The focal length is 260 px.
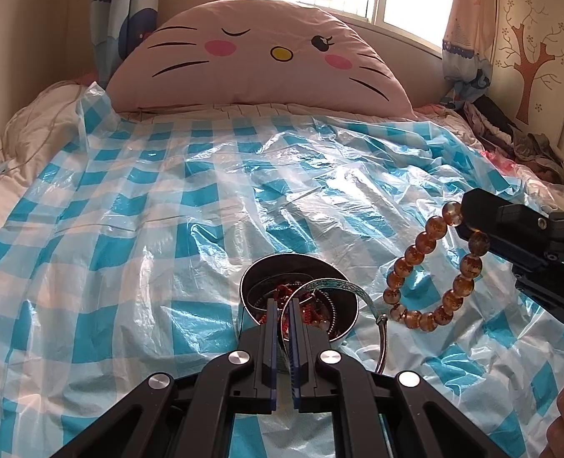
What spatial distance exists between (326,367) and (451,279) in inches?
10.39

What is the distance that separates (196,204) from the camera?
0.348 m

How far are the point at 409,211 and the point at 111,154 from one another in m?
0.611

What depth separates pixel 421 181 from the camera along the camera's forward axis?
49.1cm

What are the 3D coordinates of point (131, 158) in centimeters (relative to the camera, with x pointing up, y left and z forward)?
(15.7, 32.1, 47.1)

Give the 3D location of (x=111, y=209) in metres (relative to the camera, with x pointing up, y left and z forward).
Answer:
(0.031, 0.243, 0.310)

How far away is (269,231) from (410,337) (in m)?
0.204

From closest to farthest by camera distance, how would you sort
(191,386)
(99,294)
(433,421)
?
(433,421), (191,386), (99,294)

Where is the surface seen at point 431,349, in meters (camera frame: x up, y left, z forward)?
(-0.121, -0.153, 0.208)

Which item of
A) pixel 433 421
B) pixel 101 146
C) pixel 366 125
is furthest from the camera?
pixel 366 125

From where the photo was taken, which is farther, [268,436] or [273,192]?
[273,192]

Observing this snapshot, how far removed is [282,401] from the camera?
16.1cm

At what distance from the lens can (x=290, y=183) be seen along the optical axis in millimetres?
413

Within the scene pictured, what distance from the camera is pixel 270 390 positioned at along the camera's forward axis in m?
0.067

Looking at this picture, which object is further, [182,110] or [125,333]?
[182,110]

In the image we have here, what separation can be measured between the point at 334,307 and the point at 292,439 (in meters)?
0.113

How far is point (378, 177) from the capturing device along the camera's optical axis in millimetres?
472

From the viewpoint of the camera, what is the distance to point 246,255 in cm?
27.8

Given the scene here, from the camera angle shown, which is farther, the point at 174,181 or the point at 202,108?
the point at 202,108

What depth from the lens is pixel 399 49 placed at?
93.1cm

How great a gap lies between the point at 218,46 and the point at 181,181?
1.801 feet

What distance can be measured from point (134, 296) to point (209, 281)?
0.075 metres

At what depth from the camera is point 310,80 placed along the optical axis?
0.740m
